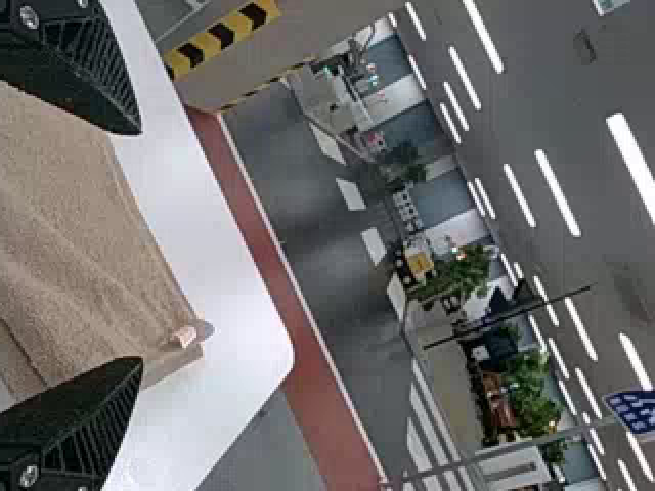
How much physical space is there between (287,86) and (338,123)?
218.8 centimetres

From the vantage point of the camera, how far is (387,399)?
168.65 inches

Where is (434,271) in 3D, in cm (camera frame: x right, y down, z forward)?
(226.1, 53.7, 945.3)

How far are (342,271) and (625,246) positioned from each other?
9.642ft

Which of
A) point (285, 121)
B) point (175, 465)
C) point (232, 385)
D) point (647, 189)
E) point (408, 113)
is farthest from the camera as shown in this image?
point (408, 113)

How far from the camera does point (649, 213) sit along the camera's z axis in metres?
3.72

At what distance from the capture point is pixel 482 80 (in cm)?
729.5

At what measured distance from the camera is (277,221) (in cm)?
346.4

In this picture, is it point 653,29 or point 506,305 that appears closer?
point 653,29

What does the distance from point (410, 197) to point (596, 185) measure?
10155 mm

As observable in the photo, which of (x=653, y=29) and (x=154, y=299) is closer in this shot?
(x=154, y=299)

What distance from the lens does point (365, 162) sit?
13.16 m

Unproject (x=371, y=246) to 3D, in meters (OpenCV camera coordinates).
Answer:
(0.721, 0.014, 7.396)

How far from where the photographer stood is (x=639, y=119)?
331.6 cm

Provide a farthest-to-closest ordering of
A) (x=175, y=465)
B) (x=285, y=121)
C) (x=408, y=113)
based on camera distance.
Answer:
1. (x=408, y=113)
2. (x=285, y=121)
3. (x=175, y=465)

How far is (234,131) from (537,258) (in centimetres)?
789.4

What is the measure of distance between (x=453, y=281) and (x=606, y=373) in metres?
3.03

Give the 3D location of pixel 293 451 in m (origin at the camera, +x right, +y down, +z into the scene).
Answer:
(-0.169, 1.016, 2.190)

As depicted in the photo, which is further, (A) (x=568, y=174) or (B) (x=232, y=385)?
(A) (x=568, y=174)

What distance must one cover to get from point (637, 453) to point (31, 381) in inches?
417.18

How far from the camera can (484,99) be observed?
25.467ft

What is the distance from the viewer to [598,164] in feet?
14.34

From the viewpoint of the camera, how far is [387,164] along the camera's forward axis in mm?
14530
